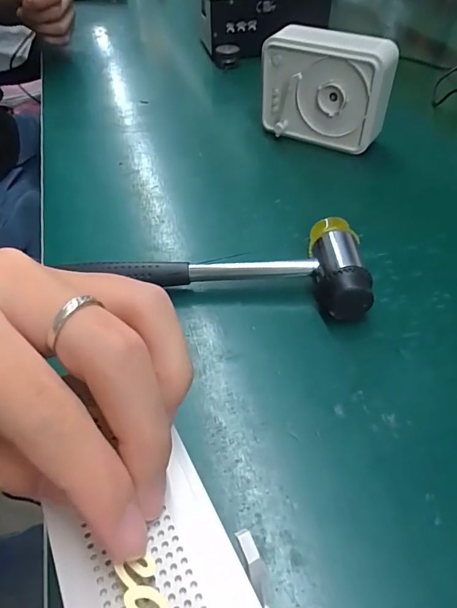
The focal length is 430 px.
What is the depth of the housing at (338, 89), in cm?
44.2
